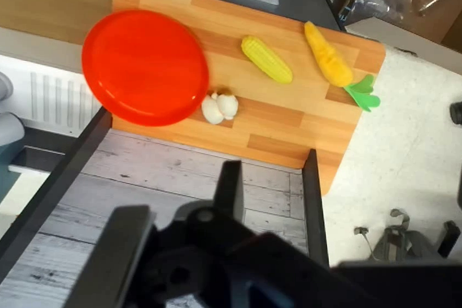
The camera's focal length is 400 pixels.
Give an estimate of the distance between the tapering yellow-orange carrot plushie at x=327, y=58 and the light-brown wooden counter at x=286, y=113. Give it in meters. 0.119m
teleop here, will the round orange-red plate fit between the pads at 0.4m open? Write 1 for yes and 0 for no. 1
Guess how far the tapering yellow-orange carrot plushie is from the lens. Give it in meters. 0.567m
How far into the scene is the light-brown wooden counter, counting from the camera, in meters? 0.639m
